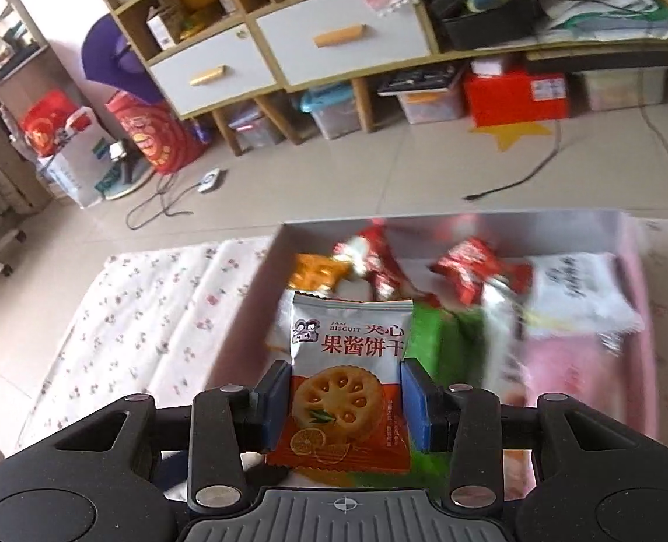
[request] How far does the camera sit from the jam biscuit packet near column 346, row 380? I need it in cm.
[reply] Maybe 12.7 cm.
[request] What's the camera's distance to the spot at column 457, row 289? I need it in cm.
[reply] Somewhere near 27.0 cm.
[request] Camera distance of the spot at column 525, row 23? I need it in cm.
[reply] Roughly 68.4 cm from the viewpoint.
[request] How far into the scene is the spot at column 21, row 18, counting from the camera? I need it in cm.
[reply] 126.2 cm or so.
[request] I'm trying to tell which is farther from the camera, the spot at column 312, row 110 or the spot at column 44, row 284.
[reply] The spot at column 44, row 284 is the farther one.
